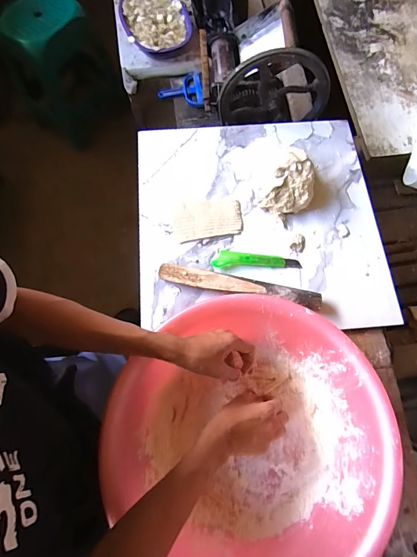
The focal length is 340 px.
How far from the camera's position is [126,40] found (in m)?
1.16

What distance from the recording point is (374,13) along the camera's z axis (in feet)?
4.05

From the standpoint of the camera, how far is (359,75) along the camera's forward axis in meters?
1.13

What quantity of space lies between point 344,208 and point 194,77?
2.345ft

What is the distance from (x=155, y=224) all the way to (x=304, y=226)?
31.0 cm

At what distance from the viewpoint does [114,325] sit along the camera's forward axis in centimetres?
45.9

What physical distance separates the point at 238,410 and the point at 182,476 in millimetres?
124

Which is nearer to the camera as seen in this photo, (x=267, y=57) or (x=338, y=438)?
(x=338, y=438)

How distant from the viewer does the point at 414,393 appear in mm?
1000

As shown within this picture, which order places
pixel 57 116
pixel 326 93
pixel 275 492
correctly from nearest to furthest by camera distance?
pixel 275 492, pixel 326 93, pixel 57 116

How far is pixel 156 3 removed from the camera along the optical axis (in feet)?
3.88

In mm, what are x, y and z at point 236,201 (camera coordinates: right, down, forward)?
(59, -164, 719)

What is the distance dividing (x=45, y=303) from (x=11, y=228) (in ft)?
5.91

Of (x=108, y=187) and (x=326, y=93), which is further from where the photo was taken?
(x=108, y=187)

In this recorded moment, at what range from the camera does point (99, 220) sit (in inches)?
76.71

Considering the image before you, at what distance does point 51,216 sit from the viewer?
193.2 cm

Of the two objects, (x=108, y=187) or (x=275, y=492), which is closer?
(x=275, y=492)

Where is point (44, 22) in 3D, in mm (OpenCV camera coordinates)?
(-661, -1030, 1378)

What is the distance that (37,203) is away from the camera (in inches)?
74.77

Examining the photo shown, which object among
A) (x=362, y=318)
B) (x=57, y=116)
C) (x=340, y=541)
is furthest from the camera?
(x=57, y=116)

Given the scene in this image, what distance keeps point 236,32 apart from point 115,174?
3.636 feet

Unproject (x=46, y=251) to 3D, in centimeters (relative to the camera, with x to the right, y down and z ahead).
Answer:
(-95.1, -15.9, 200.1)

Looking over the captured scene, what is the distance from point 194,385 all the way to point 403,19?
58.57 inches
